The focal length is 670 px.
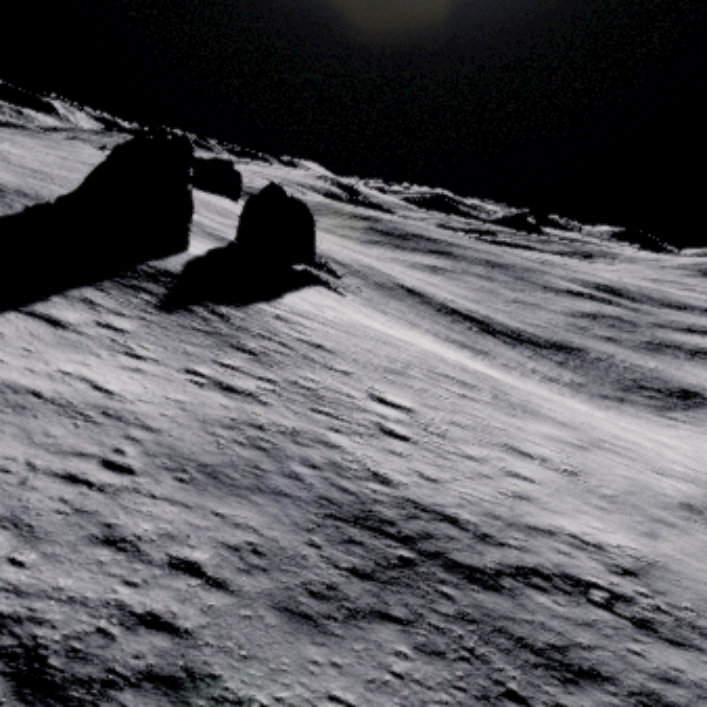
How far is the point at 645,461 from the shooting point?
2810 centimetres

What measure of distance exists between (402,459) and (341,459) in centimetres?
203

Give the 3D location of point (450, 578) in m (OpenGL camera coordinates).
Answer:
(1.89, -4.45, -13.47)

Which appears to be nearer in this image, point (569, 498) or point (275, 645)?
point (275, 645)

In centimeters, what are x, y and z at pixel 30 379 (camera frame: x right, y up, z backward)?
(-816, -66, -1646)

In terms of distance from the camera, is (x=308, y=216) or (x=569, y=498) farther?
(x=308, y=216)

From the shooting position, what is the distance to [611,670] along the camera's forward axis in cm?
1220

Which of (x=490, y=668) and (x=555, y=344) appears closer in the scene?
(x=490, y=668)

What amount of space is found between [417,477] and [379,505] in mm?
2247

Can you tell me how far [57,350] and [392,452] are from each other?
9.96 metres

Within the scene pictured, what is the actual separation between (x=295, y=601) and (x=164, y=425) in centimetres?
643

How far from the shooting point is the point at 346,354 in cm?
2798

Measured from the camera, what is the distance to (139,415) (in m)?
16.2

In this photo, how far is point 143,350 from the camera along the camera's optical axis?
2086 cm

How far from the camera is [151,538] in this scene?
11770mm

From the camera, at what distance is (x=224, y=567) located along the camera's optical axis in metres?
11.6

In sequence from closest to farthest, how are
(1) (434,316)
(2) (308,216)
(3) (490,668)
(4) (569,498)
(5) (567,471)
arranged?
(3) (490,668)
(4) (569,498)
(5) (567,471)
(2) (308,216)
(1) (434,316)

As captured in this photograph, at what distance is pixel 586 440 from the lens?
91.6 feet

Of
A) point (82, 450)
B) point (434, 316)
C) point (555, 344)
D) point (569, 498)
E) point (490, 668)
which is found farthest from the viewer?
point (555, 344)

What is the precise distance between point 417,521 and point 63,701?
868 centimetres

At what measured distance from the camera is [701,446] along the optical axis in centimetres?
5074

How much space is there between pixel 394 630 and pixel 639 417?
5295cm

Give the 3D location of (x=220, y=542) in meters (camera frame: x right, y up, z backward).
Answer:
(-2.46, -3.48, -12.26)
